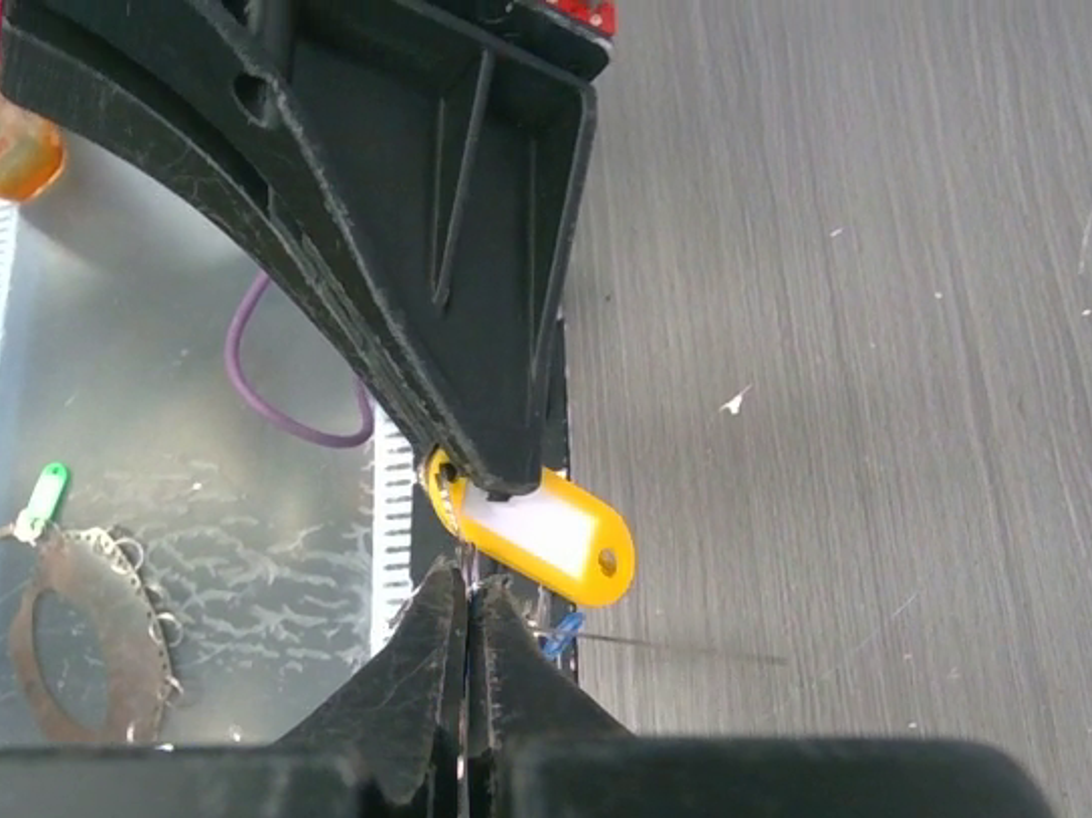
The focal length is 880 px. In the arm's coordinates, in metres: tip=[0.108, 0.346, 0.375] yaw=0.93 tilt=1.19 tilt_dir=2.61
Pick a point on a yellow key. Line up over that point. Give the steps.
Yellow key: pixel (553, 532)
Spot straight below the gripper: (658, 715)
Offset right in the picture ≈ 0.012 m (measured in the arm's xy plane; from this camera angle, the point appears left of the landing spot)
Offset up in the picture ≈ 0.016 m
Picture right, in the arm's axes = (cos(yaw), sin(yaw)) = (cos(0.93), sin(0.93)) = (0.598, 0.802)
Picture up, in the arm's axes = (-sin(yaw), cos(yaw)) = (-0.802, 0.598)
Move = offset right * picture right + offset up * picture up = 0.012 * (0.598, 0.802) + 0.016 * (-0.802, 0.598) = (-0.006, 0.019) m
Goal = tip + move = (0.108, 0.346) + (-0.006, 0.019) = (0.102, 0.365) m
Length of the move = sqrt((-0.006)^2 + 0.019^2) = 0.01992 m
Lined up before the move (within 0.02 m)? 0.01992 < 0.02, so yes
